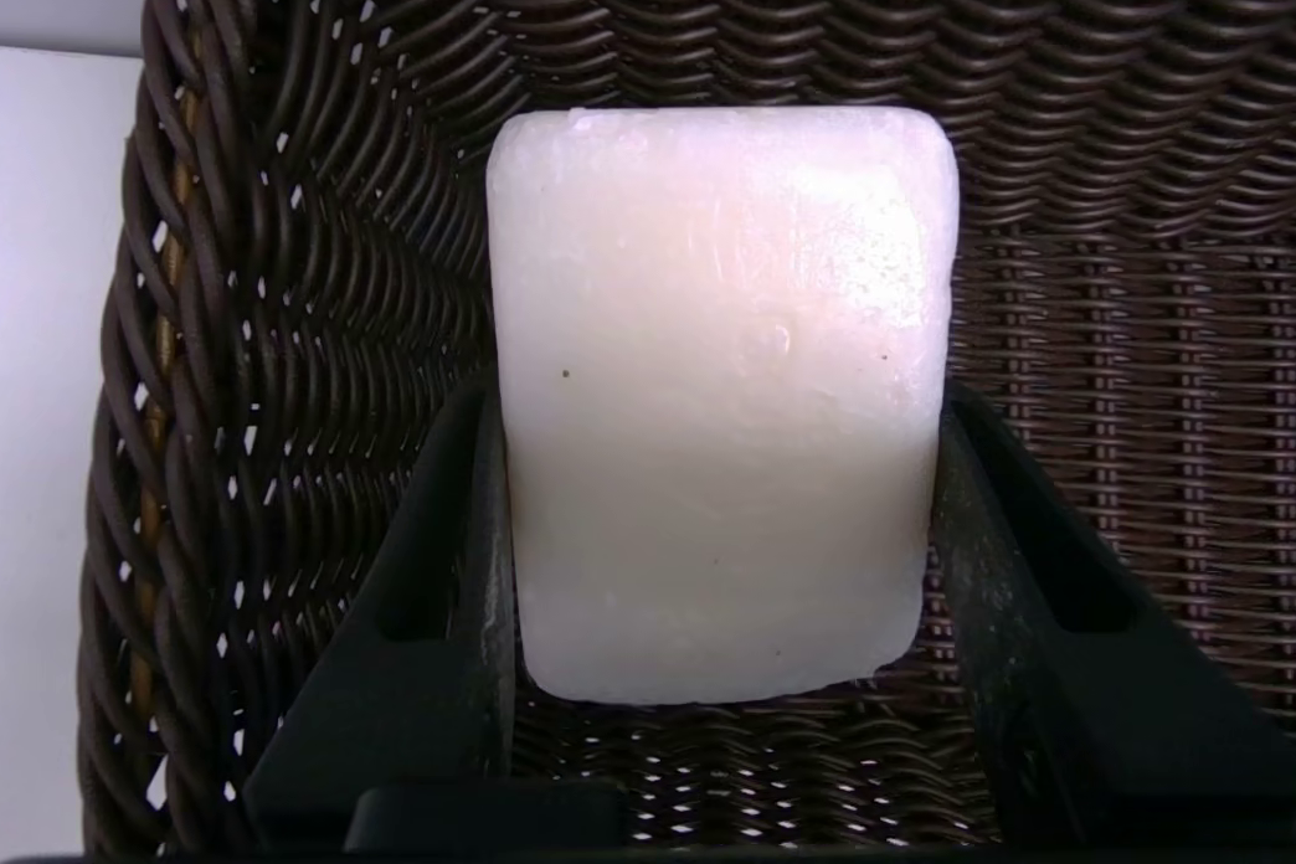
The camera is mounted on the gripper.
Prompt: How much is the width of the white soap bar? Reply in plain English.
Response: I'd estimate 6.3cm.

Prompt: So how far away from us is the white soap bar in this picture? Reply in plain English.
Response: About 11.2cm from the camera.

